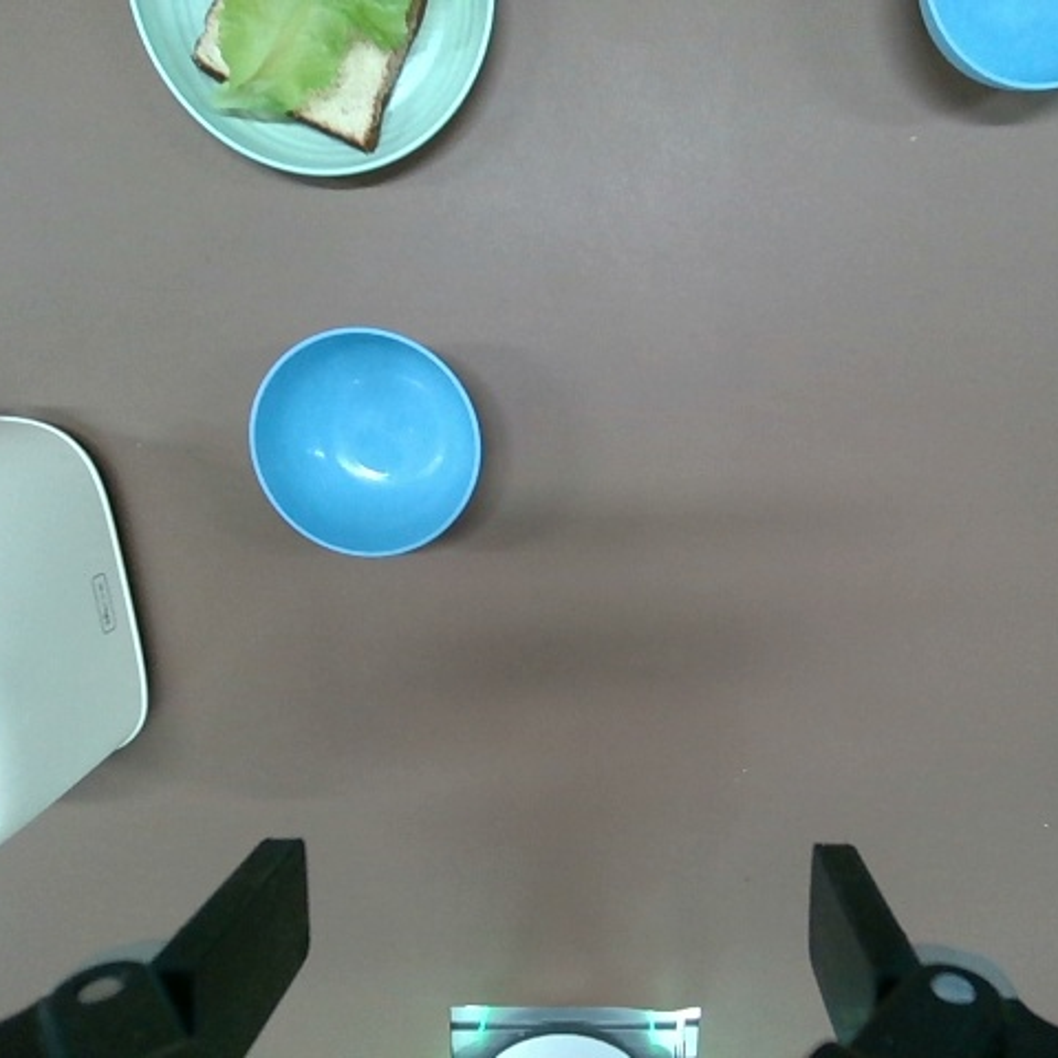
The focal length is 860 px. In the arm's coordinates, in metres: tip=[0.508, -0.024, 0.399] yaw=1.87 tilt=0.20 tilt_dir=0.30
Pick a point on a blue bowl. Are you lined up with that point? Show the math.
Blue bowl: at (362, 428)
Going straight down, the gripper lands at: (601, 457)
Error right in the image ≈ -0.150 m
Error up in the image ≈ 0.024 m
Image right, in the arm's axes = (cos(yaw), sin(yaw)) = (cos(1.87), sin(1.87)) = (-0.295, 0.956)
Image up, in the arm's axes = (-sin(yaw), cos(yaw)) = (-0.956, -0.295)
Move = error right * image right + error up * image up = -0.150 * (-0.295, 0.956) + 0.024 * (-0.956, -0.295) = (0.021, -0.150) m
Target = tip + move = (0.508, -0.024) + (0.021, -0.150) = (0.529, -0.174) m
Distance to move = sqrt(0.021^2 + (-0.150)^2) = 0.151 m
Lined up (within 0.02 m)? 0.151 >= 0.02, so no
